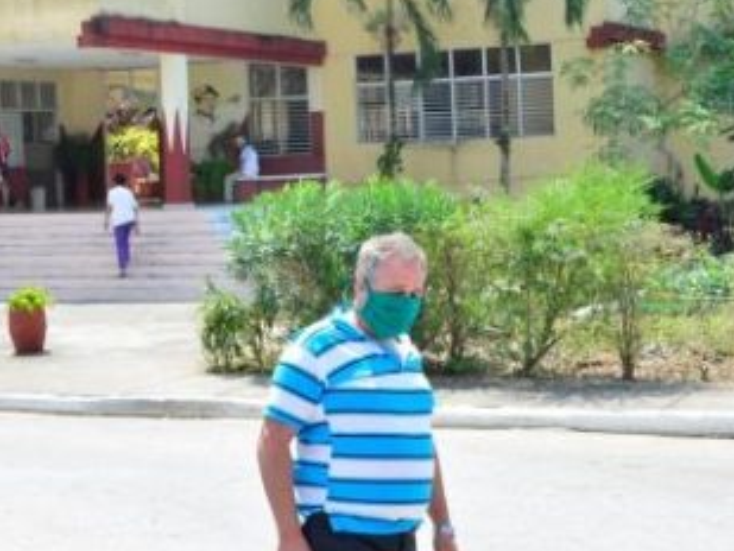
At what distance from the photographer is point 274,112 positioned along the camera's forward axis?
33802 mm

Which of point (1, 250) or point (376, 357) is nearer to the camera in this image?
point (376, 357)

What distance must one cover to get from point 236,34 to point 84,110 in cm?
699

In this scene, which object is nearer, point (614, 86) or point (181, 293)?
point (181, 293)

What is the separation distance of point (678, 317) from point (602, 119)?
612 inches

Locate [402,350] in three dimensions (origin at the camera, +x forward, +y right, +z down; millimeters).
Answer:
(5054, 101, 213)

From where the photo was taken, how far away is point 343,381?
491 centimetres

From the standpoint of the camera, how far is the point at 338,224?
1515 cm

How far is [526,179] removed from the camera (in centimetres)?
3177

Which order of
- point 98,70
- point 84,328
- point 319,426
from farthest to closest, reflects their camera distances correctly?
point 98,70, point 84,328, point 319,426

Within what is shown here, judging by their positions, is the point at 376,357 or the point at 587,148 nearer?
the point at 376,357

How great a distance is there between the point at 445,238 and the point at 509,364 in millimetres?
1296

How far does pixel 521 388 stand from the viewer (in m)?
14.4

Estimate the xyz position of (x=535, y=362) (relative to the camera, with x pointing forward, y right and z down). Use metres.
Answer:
(14.87, 1.41, 0.72)

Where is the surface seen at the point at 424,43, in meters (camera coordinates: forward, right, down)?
(30.27, 0.98, -3.97)

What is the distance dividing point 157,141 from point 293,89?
116 inches

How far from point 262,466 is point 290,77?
29183mm

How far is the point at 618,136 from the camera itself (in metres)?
30.4

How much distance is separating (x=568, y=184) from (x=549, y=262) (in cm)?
79

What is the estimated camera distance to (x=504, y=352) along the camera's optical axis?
15.1 metres

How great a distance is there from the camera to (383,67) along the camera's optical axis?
32988 mm

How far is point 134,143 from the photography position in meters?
33.3

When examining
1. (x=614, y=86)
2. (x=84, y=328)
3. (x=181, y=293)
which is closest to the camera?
(x=84, y=328)
